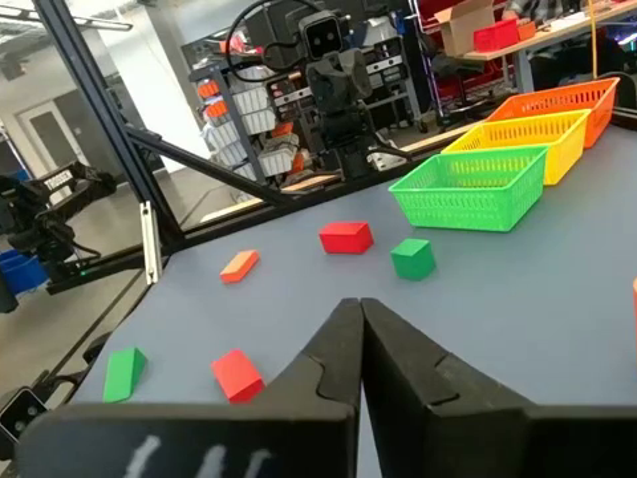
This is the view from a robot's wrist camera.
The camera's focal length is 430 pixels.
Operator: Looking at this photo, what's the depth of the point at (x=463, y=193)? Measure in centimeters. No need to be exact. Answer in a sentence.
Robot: The point at (x=463, y=193) is at a depth of 43 cm.
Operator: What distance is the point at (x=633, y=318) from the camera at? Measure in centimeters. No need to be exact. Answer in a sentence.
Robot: The camera is separated from the point at (x=633, y=318) by 28 cm.
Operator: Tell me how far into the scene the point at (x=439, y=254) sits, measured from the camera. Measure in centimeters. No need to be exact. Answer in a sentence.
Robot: Measured from the camera, the point at (x=439, y=254) is 43 cm away.
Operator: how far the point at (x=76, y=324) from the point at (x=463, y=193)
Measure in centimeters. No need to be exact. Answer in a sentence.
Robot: The segment joining the point at (x=76, y=324) and the point at (x=463, y=193) has a length of 314 cm.
